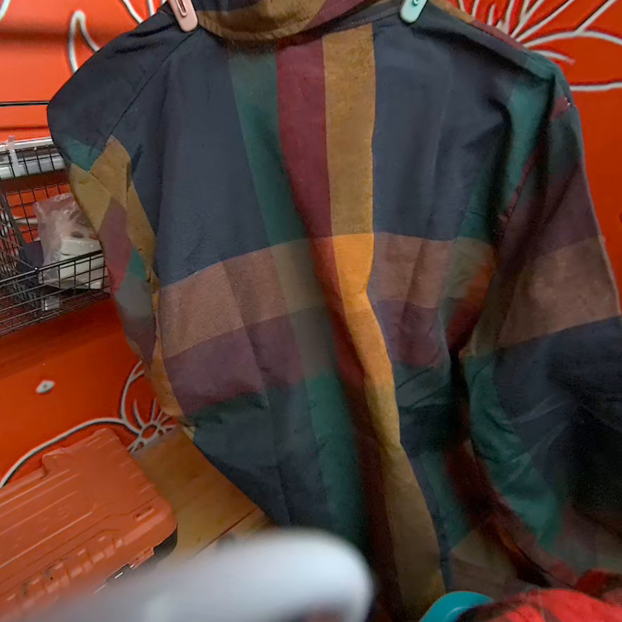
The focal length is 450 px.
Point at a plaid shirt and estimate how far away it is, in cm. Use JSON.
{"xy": [328, 183], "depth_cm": 31.1}
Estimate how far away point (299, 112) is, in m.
0.320
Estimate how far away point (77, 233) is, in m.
0.406
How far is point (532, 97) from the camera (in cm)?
31.1
